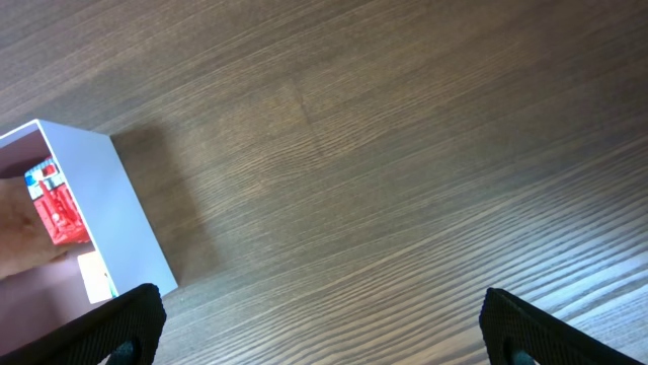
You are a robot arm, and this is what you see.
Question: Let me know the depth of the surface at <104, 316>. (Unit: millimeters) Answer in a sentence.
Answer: Measured from the camera, the surface at <104, 316> is 71 millimetres away.

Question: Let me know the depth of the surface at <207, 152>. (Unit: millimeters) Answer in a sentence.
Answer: Measured from the camera, the surface at <207, 152> is 368 millimetres away.

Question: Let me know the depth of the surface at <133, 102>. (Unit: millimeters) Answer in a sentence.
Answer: Measured from the camera, the surface at <133, 102> is 374 millimetres away.

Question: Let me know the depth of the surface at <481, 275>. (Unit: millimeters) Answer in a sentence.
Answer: Measured from the camera, the surface at <481, 275> is 349 millimetres away.

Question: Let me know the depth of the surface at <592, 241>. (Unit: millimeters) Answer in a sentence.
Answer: Measured from the camera, the surface at <592, 241> is 345 millimetres away.

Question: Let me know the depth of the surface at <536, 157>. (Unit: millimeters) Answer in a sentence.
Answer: Measured from the camera, the surface at <536, 157> is 350 millimetres away.

